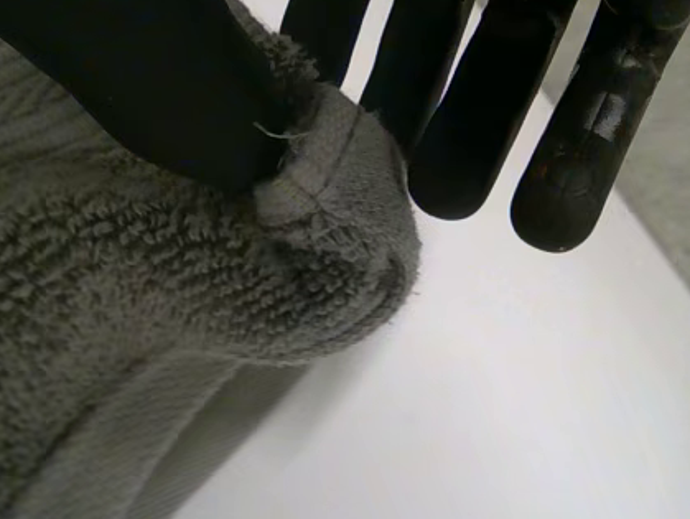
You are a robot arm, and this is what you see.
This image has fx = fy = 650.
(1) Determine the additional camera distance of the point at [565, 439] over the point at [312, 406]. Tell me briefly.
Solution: 8.5 cm farther.
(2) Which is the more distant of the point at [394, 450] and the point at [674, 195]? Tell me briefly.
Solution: Farther: the point at [674, 195]
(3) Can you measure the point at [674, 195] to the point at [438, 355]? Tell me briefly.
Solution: Around 39.1 cm.
